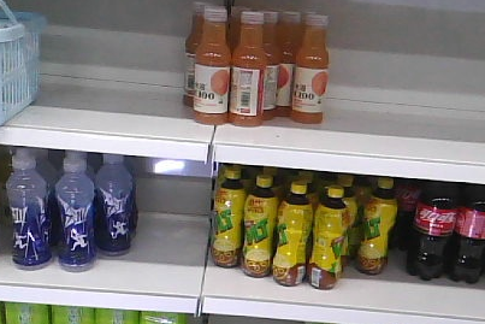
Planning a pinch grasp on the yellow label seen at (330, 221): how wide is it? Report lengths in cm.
5.6 cm

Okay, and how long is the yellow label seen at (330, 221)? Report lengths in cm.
12.1 cm

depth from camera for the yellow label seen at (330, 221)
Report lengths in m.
1.097 m

